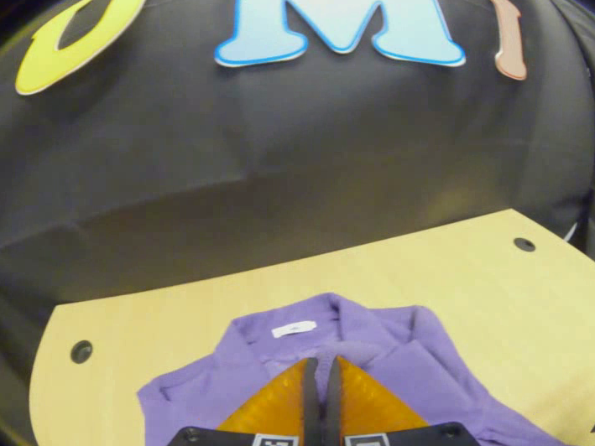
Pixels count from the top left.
Which is nearer to us in this shot, the point at (518, 356) or the point at (167, 173)?
the point at (518, 356)

distance from camera to the point at (208, 424)? In millimeters, please.
181mm

Do you think the point at (500, 265) or the point at (445, 245) is closer to the camera?
the point at (500, 265)

What distance separates the point at (445, 245) from the point at (321, 118)? In millimeters, please.
356mm

camera to the point at (321, 118) longer than camera to the point at (443, 170)?
no

Measure the straight-line distance from the point at (443, 170) to the point at (518, 356). In millimeters, please.
398mm

how far the point at (500, 265) from the point at (208, 424)
In millimeters, please.
533mm

